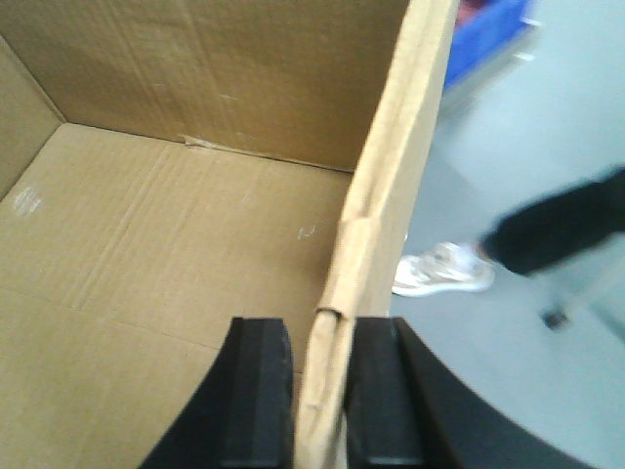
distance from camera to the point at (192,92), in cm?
32.4 cm
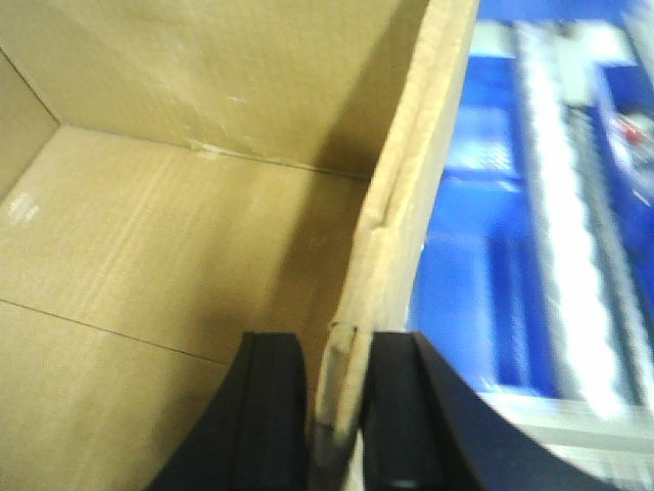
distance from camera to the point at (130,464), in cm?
27.3 cm
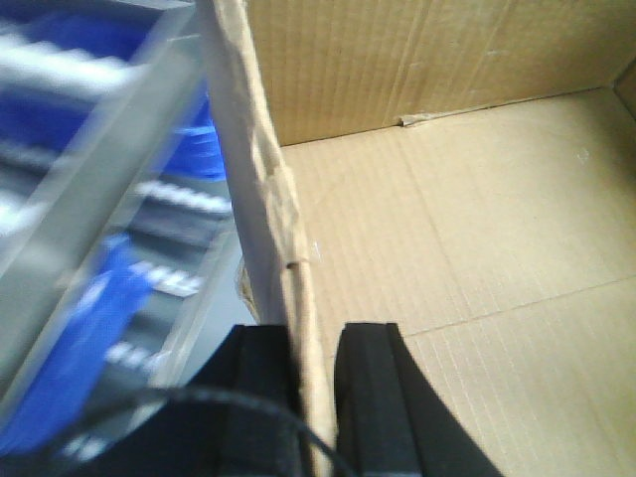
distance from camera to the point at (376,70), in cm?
31.1 cm
